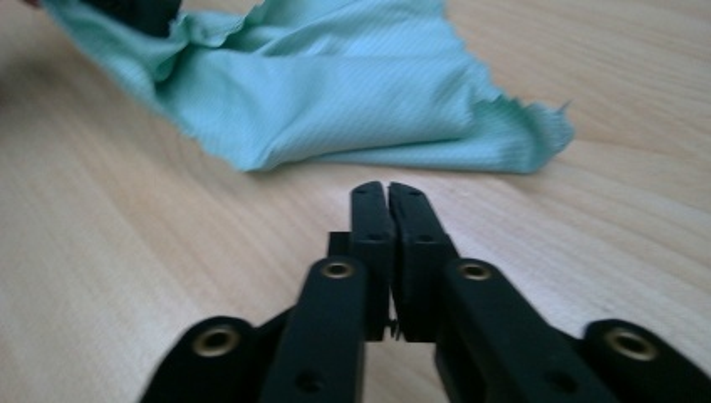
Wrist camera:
Along the viewing direction, how far away is point (492, 309) (cm)? Digits only. 6.0
What is the depth value of point (394, 209) (cm)? Digits only. 9.3
Please report the distance between the lens and point (156, 158). Use cm. Digits only. 18.3
hey which is further back, point (64, 333) or point (564, 66) point (564, 66)
What depth would a depth sensor at the camera report for point (703, 237) (cm)? Digits only. 13.6
i need the depth for point (446, 180)
Use cm. Digits only. 15.9
Point (394, 209) to point (156, 158), how far (cm)? Digits only. 14.4
